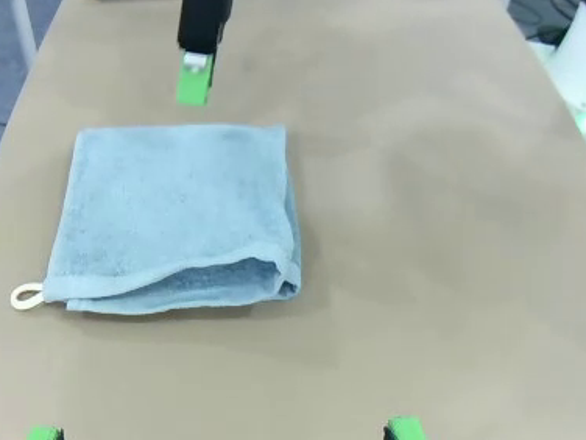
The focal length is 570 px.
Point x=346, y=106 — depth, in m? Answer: 0.545 m
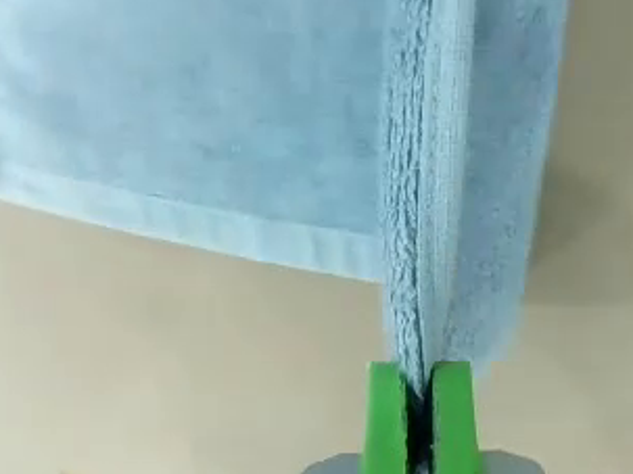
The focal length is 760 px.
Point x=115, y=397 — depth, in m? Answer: 0.338 m
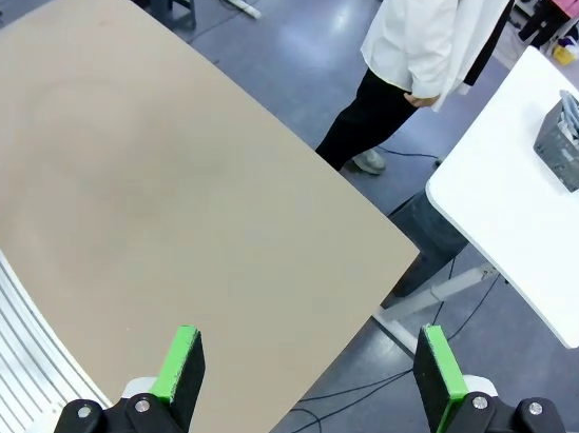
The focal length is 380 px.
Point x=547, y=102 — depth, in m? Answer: 1.155 m
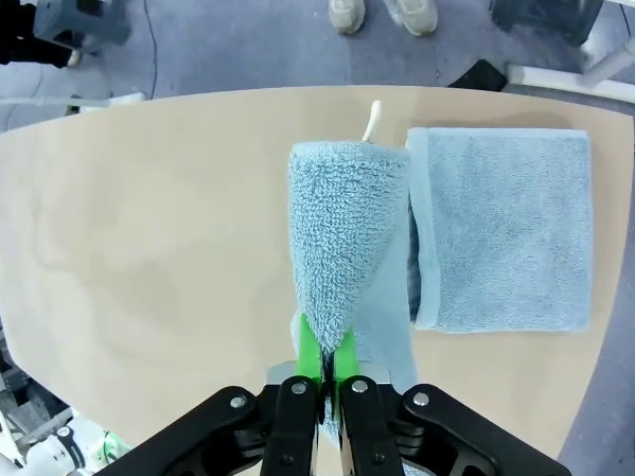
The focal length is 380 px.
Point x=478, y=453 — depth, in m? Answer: 0.077 m
